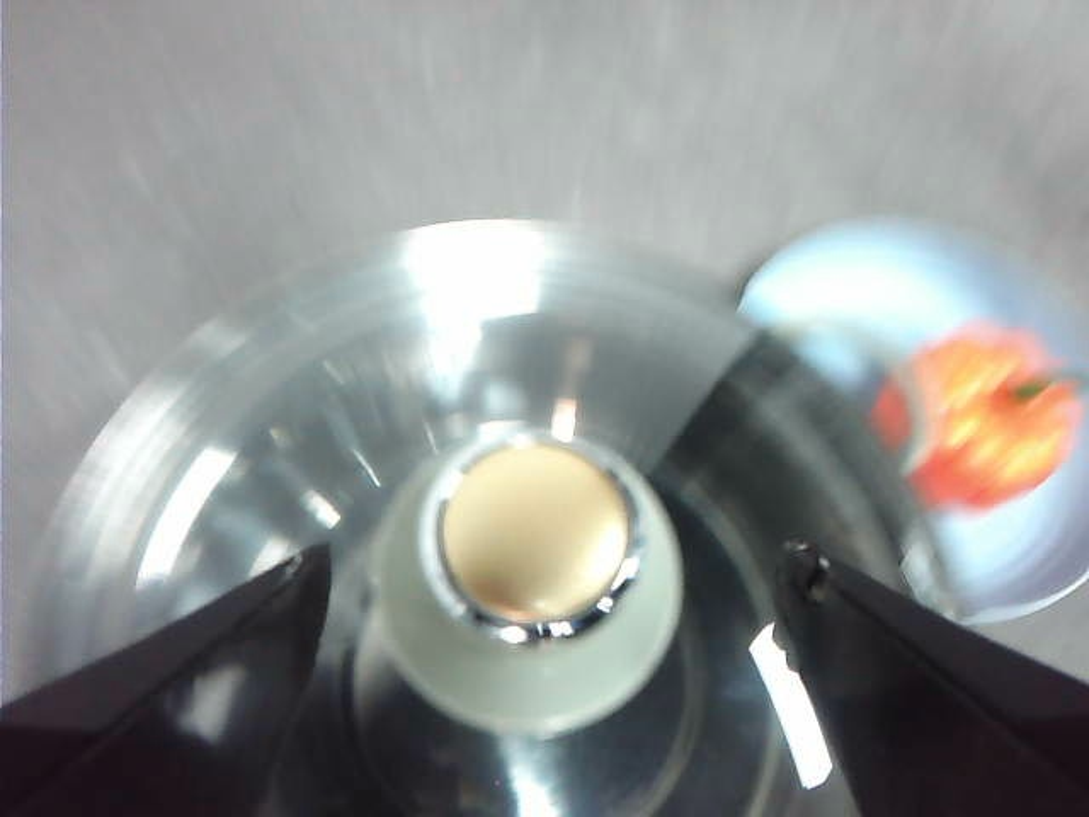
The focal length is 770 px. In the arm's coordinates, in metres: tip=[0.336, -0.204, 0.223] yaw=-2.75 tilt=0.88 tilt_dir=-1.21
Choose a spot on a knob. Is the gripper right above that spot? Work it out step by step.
Knob: pixel (536, 581)
Spot straight below the gripper: (553, 601)
Gap right in the picture ≈ -0.003 m
Gap up in the picture ≈ 0.003 m
Picture right, in the arm's axes = (cos(yaw), sin(yaw)) = (cos(-2.75), sin(-2.75)) = (-0.924, -0.382)
Picture up, in the arm's axes = (-sin(yaw), cos(yaw)) = (0.382, -0.924)
Move = gap right × picture right + gap up × picture up = -0.003 × (-0.924, -0.382) + 0.003 × (0.382, -0.924) = (0.004, -0.002) m
Goal = tip + move = (0.336, -0.204) + (0.004, -0.002) = (0.340, -0.206) m
Length of the move = √(0.004² + (-0.002)²) = 0.004 m
Lined up (within 0.02 m)? 0.004 < 0.02, so yes
